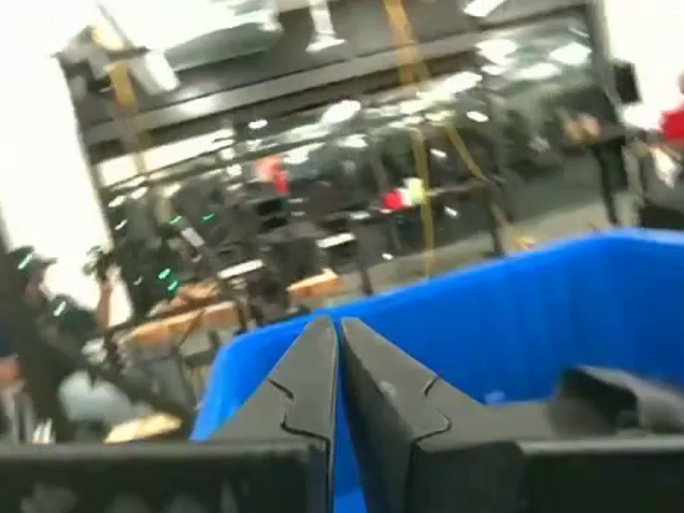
**Question:** What's the camera's distance to pixel (315,88)? Report lengths in centimeters. Roughly is fine.
**Answer:** Roughly 428 cm.

**Question:** Say how far pixel (339,77) is from pixel (314,80). Report lengths in centimeters. Roughly is fine.
**Answer:** Approximately 23 cm.

**Question:** Let me know whether pixel (375,325) is farther from the camera than 110 cm. True or false?
**Answer:** false

**Question:** Depth of pixel (277,87) from the viewer? Report lengths in centimeters. Roughly is fine.
**Answer:** Estimated at 422 cm.

**Question:** What depth would a depth sensor at the camera report for pixel (417,459)? Report lengths in centimeters. Roughly is fine.
**Answer:** 6 cm or so.

